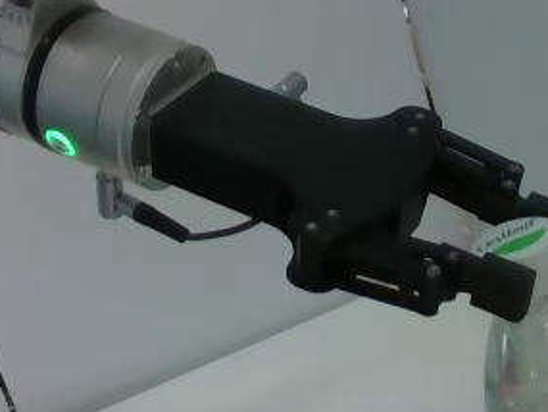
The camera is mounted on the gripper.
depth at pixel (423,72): 37.4 inches.
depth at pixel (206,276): 36.1 inches.
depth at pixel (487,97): 34.3 inches.
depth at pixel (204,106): 16.1 inches.
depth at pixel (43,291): 34.4 inches.
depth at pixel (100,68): 16.1 inches.
